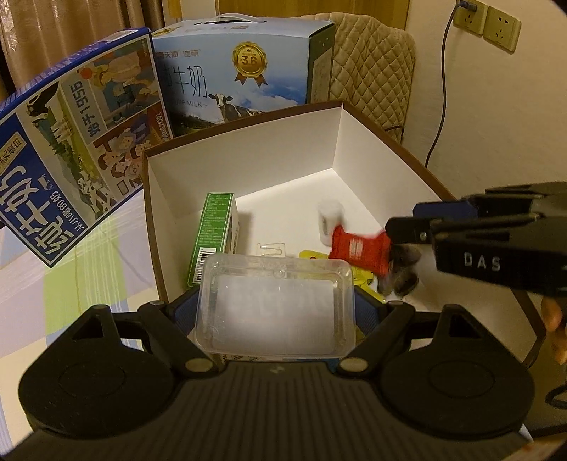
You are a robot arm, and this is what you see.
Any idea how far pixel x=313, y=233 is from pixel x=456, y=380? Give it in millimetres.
277 millimetres
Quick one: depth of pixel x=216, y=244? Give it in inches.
9.6 inches
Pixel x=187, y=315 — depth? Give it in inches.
4.5 inches
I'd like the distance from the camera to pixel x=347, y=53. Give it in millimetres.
446 millimetres
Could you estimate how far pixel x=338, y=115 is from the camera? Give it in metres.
0.313 metres
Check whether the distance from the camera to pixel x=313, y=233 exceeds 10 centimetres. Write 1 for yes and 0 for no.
1
